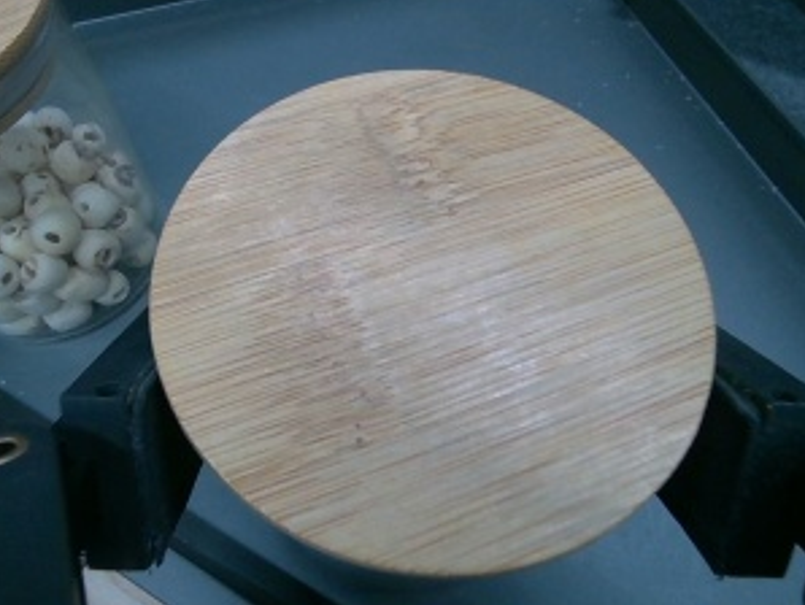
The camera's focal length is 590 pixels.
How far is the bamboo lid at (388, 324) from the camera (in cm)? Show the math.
True size: about 5.7 cm
Edges: (152, 324), (711, 324)
Apparent size = 711 - 152 = 559 px
Depth = focal length * true size / apparent size = 590 * 5.7 / 559 = 6.0 cm
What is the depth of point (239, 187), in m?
0.07
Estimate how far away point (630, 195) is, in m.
0.07
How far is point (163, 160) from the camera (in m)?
0.20
